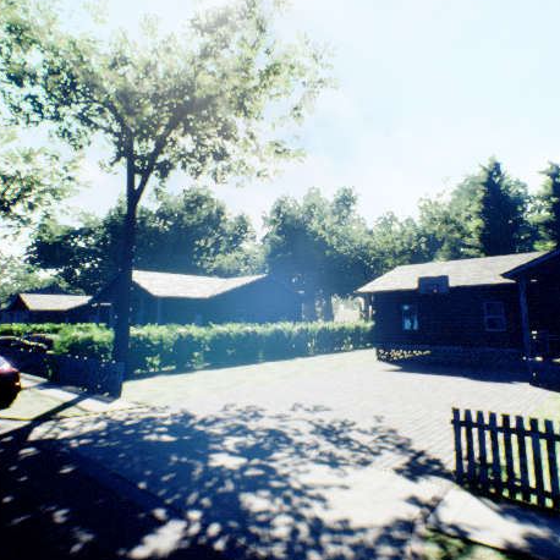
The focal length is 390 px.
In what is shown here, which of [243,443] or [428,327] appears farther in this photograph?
[428,327]

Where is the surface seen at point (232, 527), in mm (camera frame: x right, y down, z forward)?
(-597, 3312, 5573)

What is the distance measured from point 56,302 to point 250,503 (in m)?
63.5

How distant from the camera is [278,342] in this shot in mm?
28893

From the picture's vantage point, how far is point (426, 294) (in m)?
21.8

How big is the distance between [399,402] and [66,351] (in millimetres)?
15230

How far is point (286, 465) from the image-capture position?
772cm

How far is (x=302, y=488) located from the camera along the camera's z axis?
21.7ft

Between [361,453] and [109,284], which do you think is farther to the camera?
[109,284]

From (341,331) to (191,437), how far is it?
2633 centimetres

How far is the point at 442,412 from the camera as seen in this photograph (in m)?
11.4

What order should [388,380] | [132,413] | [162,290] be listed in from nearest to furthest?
1. [132,413]
2. [388,380]
3. [162,290]

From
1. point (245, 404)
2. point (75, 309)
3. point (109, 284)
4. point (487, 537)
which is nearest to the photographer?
point (487, 537)

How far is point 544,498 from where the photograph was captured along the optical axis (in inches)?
219

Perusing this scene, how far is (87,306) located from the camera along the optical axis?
62.2 m

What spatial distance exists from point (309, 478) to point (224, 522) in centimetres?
183

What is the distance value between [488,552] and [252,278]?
104ft

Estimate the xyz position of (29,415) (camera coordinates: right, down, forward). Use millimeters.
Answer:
(-7220, 3904, 12446)

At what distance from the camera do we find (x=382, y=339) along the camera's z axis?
2544cm

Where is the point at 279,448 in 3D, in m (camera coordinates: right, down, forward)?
(0.04, 3.64, 8.82)

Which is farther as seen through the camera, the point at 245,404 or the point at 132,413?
the point at 245,404

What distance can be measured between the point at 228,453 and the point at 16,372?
9434 mm

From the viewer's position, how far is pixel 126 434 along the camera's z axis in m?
10.1
